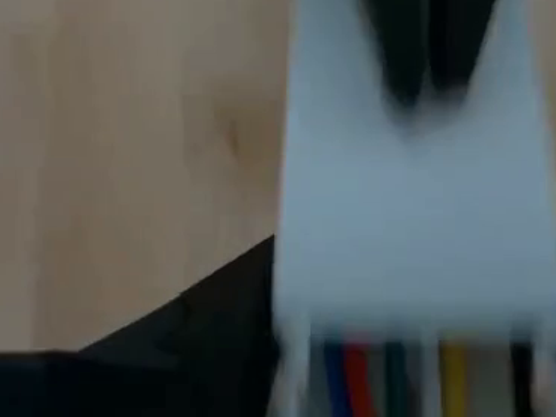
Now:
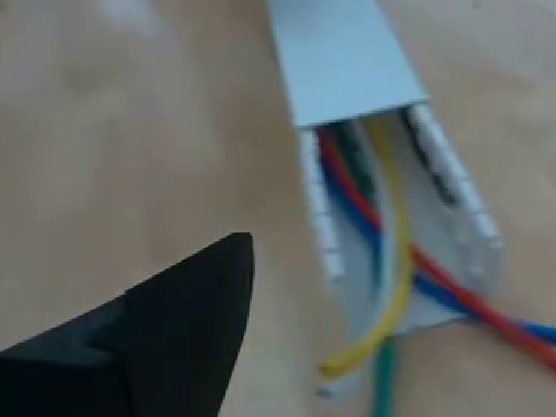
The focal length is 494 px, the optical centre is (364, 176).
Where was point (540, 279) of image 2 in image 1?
out of view
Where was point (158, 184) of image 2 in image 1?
[55, 163]
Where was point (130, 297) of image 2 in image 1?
on the gripper
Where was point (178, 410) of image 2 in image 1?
on the gripper
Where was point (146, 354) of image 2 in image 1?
on the gripper
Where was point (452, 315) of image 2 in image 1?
out of view
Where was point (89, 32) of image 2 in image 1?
out of view
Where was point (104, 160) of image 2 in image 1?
out of view
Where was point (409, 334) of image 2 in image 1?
out of view
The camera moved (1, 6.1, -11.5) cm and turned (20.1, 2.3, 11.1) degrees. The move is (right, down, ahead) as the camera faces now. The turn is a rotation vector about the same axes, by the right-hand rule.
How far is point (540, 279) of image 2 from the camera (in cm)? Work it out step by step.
Match in image 1: out of view, so can't triangulate
Estimated depth ≈ 18.6 cm
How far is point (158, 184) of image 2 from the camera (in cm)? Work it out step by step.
Match in image 1: (55, 163)
Lens distortion: small
Corrected for the turn = (55, 163) rotated by (-20.1, -2.3, -11.1) degrees = (22, 414)
Parallax in y = 414 − 184 = 230 px
Pixels from centre = 414 − 176 = 238 px
Depth = (focal length × move down − pixels from centre × move ahead) ÷ parallax = (494 × 6.1 − 238 × (-11.5)) ÷ 230 = (3013.4 − (-2737)) ÷ 230 = 5750.4 ÷ 230 = 25.0 cm
